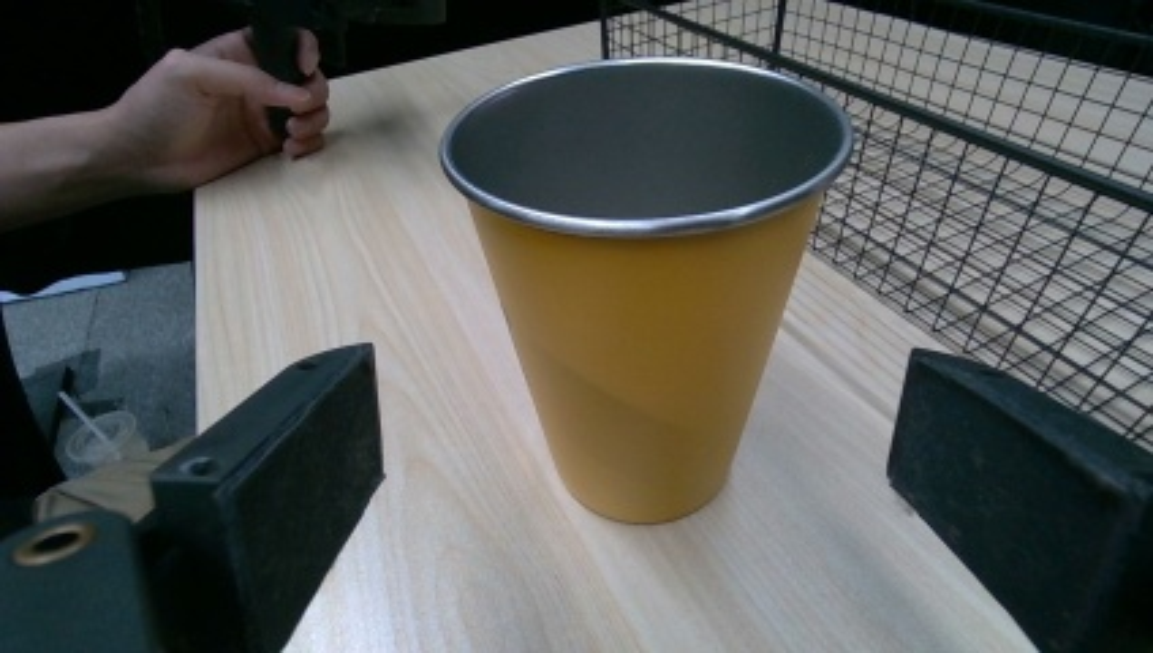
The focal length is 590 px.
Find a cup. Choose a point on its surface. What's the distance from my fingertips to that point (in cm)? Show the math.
Where the fingertips would meet: at (622, 372), depth ~ 11.2 cm
Cup: at (648, 297), depth ~ 10.8 cm
Forward = object depth - fingertip depth = 10.8 - 11.2 = -0.4 cm
Right of the fingertips ~ 0.5 cm
Down from the fingertips ~ -1.4 cm
Straight-line distance = sqrt(forward**2 + right**2 + down**2) = sqrt((-0.4)**2 + 0.5**2 + (-1.4)**2) = 1.5 cm
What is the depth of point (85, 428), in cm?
96.2
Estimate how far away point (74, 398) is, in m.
1.210
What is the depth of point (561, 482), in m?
0.191
